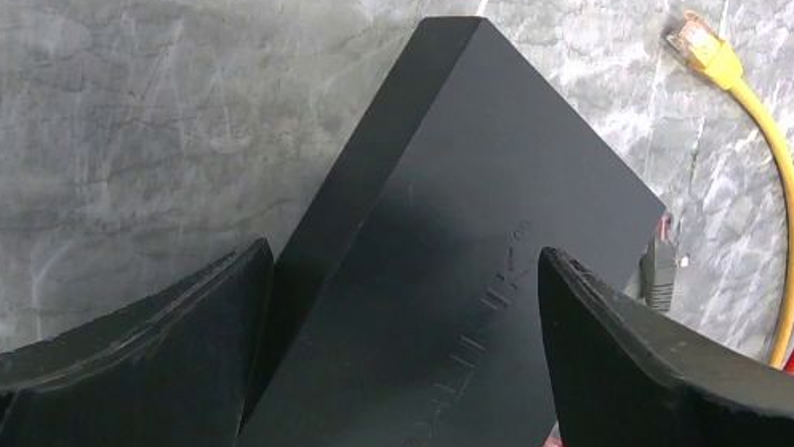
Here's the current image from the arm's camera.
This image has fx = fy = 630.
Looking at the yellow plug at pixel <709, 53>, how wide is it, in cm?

1.5 cm

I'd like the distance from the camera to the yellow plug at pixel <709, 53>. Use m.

0.228 m

